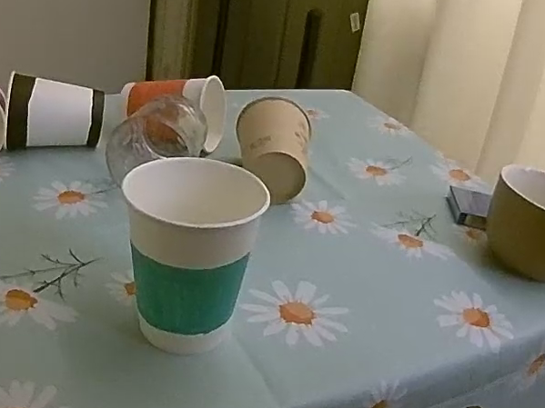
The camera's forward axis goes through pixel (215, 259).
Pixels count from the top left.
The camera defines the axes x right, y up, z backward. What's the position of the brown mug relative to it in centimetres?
(24.2, 2.8, -38.6)
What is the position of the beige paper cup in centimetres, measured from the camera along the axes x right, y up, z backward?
(4.3, 8.9, -44.6)
